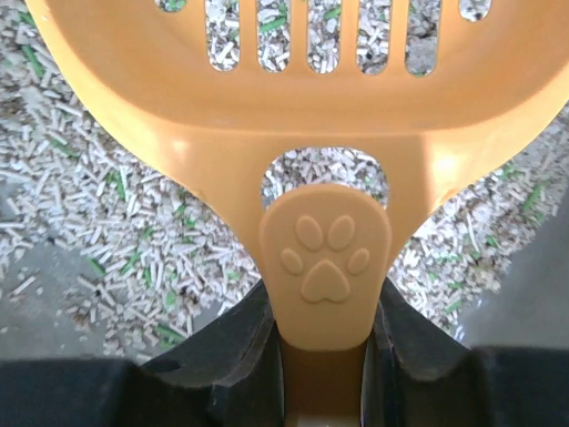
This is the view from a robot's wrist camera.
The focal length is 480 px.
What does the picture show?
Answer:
A gripper holds an orange slotted scoop with a paw print over white and green pellet litter on a grey surface.
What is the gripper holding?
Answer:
It is holding an orange slotted scoop by its handle.
Which is the closer of the two, the litter at (80, 203) or the slotted scoop at (324, 91)?
Answer:
The slotted scoop, it seems.
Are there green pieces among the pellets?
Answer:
Yes, a few green ones.
